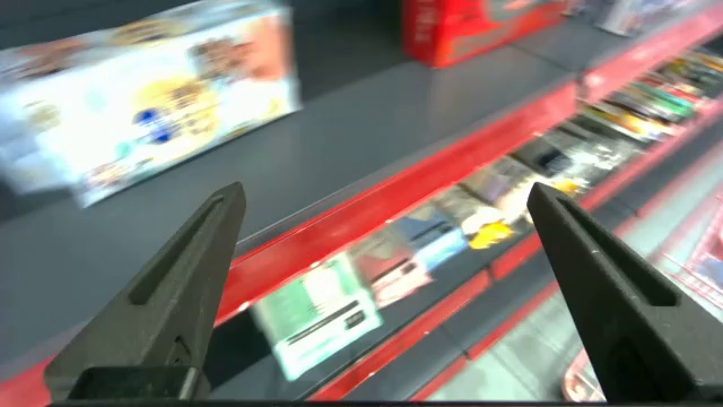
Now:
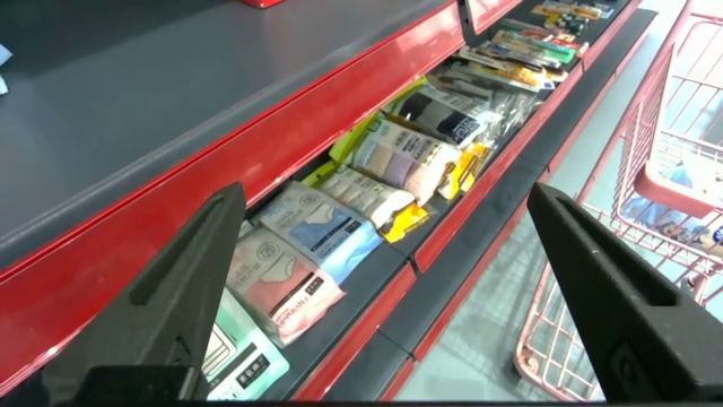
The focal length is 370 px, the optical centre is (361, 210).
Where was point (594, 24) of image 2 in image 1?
[720, 77]
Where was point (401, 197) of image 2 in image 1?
[490, 213]
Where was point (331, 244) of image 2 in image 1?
[426, 239]
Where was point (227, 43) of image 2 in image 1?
[417, 96]
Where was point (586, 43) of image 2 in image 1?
[705, 97]
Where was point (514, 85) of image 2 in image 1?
[616, 129]
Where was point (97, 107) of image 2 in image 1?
[347, 130]
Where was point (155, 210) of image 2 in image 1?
[383, 195]
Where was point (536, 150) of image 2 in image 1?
[627, 194]
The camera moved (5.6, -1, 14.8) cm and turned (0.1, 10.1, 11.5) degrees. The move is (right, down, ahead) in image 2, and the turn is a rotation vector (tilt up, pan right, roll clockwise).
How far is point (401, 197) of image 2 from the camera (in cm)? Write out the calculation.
Match in image 1: (490, 213)
Lens distortion: small
With the camera's turn undone = (490, 213) rotated by (-0.1, -10.1, -11.5) degrees = (419, 195)
Parallax in x = 419 - 401 = 18 px
Pixels from centre = 419 - 361 = 58 px
Depth = (focal length * move right - pixels from centre * move ahead) / parallax = (370 * 5.6 - 58 * 14.8) / 18 = (2072 - 858.4) / 18 = 1213.6 / 18 = 67.4 cm
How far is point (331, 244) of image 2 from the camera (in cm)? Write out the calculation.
Match in image 1: (426, 239)
Lens distortion: small
With the camera's turn undone = (426, 239) rotated by (-0.1, -10.1, -11.5) degrees = (365, 232)
Parallax in x = 365 - 331 = 34 px
Pixels from centre = 365 - 361 = 4 px
Depth = (focal length * move right - pixels from centre * move ahead) / parallax = (370 * 5.6 - 4 * 14.8) / 34 = (2072 - 59.2) / 34 = 2012.8 / 34 = 59.2 cm
